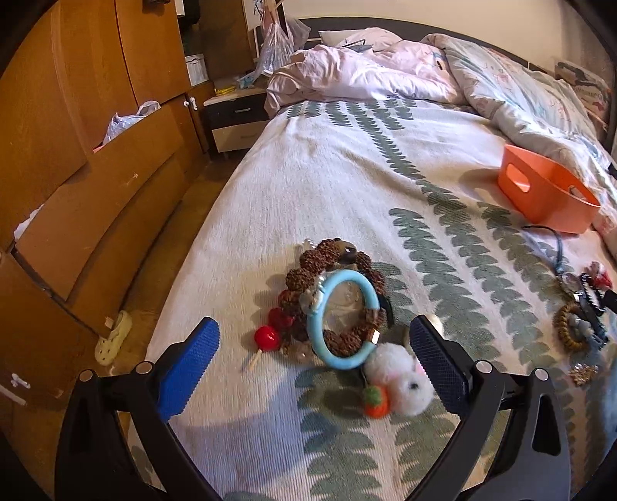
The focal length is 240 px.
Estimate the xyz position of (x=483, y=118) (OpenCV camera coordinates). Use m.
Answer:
(0.539, -0.411, 0.505)

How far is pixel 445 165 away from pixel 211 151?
1.526 metres

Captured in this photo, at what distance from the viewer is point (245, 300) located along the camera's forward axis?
20.6cm

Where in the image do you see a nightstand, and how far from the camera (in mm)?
[235,116], 1202 mm

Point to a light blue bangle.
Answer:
(339, 314)

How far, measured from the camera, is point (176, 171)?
36.64 inches

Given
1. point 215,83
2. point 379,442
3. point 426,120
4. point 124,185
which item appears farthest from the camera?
point 215,83

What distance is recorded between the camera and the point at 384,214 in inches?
10.70

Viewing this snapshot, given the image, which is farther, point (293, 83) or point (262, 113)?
point (262, 113)

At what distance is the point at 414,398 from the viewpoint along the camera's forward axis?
0.371 ft

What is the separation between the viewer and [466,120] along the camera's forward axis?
1.695 ft

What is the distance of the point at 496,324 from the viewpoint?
159mm

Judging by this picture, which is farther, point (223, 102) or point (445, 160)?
point (223, 102)

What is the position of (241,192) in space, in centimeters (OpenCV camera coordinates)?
(-10.3, -8.9, 34.4)

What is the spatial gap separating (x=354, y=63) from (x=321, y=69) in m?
0.112

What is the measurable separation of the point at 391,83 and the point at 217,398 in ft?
2.839

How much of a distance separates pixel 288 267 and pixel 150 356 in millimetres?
175

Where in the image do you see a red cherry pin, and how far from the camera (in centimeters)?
(267,337), 15.9 centimeters

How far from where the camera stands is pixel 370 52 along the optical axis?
723 mm

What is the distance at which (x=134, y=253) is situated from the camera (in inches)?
28.39

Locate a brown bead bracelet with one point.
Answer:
[309,266]

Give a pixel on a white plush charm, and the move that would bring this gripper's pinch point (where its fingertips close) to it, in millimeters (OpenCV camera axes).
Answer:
(401, 380), offset (56, 44, -8)
